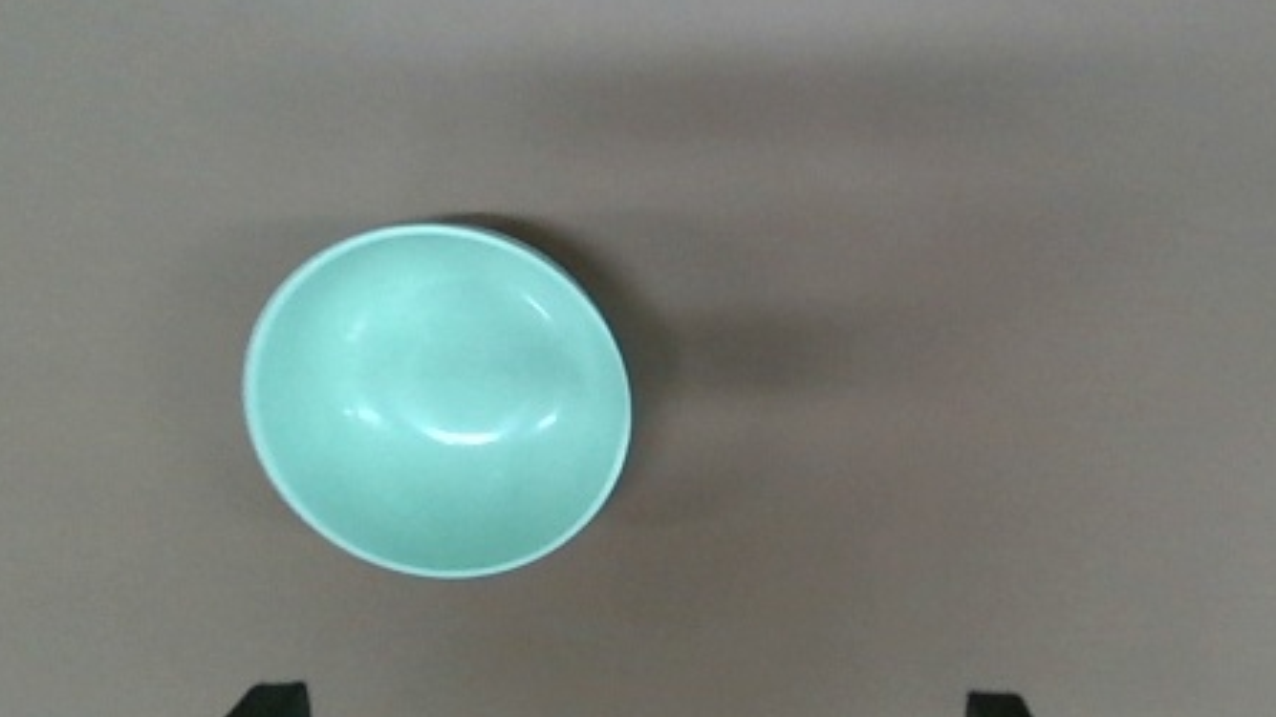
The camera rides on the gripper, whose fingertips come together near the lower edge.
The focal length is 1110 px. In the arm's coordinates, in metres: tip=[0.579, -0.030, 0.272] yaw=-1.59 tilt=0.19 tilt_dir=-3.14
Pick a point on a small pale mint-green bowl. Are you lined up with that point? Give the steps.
Small pale mint-green bowl: at (437, 391)
Going straight down, the gripper lands at: (682, 253)
Gap right in the picture ≈ -0.098 m
Gap up in the picture ≈ -0.054 m
Picture right, in the arm's axes = (cos(yaw), sin(yaw)) = (cos(-1.59), sin(-1.59)) = (-0.019, -1.000)
Picture up, in the arm's axes = (-sin(yaw), cos(yaw)) = (1.000, -0.019)
Move = gap right × picture right + gap up × picture up = -0.098 × (-0.019, -1.000) + (-0.054) × (1.000, -0.019) = (-0.052, 0.099) m
New position = tip + move = (0.579, -0.030) + (-0.052, 0.099) = (0.527, 0.069) m
Length of the move = √((-0.052)² + 0.099²) = 0.112 m
Lined up (within 0.02 m)? 0.112 ≥ 0.02, so no
